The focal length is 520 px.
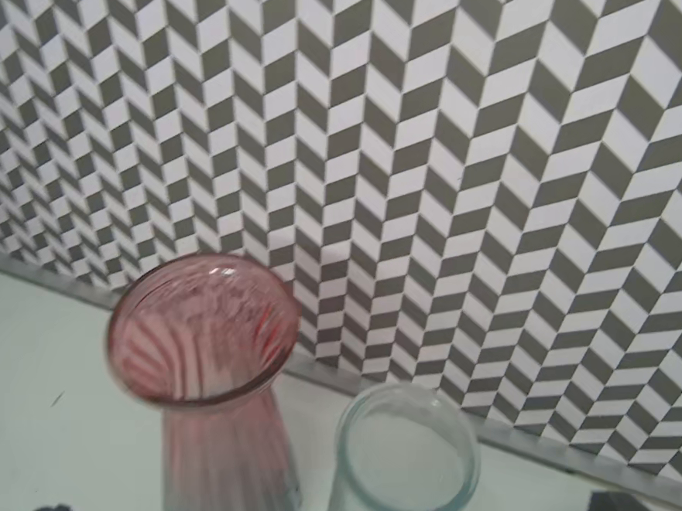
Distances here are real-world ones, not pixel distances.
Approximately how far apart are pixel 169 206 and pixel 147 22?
15.8 centimetres

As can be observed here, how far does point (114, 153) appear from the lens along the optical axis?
442 millimetres

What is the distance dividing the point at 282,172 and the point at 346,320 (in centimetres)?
14.7

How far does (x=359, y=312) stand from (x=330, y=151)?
151 mm

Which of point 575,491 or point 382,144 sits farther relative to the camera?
point 575,491

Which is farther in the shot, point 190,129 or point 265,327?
point 190,129

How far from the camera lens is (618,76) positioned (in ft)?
1.037

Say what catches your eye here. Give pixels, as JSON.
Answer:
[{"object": "red ribbed vase", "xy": [214, 410]}, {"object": "clear glass vase", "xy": [392, 499]}]

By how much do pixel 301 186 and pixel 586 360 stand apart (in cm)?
26.1

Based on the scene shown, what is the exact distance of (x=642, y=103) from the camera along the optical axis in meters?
0.323

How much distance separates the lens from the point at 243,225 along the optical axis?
1.494ft

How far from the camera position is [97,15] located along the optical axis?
36.7 centimetres

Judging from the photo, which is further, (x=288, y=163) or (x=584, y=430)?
(x=584, y=430)

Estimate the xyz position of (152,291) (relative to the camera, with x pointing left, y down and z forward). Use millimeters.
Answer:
(107, 19, 282)

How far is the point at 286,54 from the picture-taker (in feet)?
1.155

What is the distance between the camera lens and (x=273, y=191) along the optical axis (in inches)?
16.71

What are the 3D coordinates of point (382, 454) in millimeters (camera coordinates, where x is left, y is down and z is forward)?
(-17, 85, 249)

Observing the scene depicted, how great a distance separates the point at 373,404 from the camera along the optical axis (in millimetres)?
261
